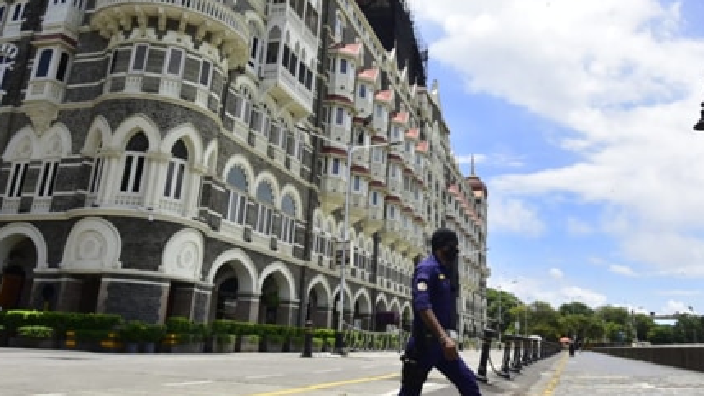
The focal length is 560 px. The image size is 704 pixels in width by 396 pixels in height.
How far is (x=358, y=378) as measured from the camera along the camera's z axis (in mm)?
11584

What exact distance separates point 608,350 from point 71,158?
5003 centimetres

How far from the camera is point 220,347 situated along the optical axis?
907 inches

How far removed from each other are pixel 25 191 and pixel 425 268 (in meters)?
26.9

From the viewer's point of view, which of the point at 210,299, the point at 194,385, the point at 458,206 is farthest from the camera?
the point at 458,206

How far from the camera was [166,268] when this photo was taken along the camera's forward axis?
74.3ft

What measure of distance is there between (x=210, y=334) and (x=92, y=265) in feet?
16.8

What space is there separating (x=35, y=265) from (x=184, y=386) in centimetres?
2160

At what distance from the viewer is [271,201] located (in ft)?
101

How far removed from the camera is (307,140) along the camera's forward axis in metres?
35.2

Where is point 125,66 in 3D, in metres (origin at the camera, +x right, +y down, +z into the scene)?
(-9.35, -5.47, 24.77)

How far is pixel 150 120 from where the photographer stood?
23.7 metres

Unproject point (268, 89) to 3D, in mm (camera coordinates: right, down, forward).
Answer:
(-4309, -5687, 30334)

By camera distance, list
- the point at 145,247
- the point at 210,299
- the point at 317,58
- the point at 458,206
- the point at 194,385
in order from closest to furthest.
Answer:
1. the point at 194,385
2. the point at 145,247
3. the point at 210,299
4. the point at 317,58
5. the point at 458,206

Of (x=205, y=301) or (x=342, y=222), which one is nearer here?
(x=205, y=301)

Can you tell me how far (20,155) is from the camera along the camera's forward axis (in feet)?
90.1

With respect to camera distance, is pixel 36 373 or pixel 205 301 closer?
pixel 36 373

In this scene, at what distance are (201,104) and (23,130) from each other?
9.08 metres

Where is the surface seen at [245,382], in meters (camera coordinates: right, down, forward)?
(-1.78, 3.13, 9.76)

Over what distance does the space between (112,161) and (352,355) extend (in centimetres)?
1296

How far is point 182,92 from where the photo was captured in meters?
24.5

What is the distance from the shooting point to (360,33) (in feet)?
143

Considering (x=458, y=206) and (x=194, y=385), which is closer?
(x=194, y=385)
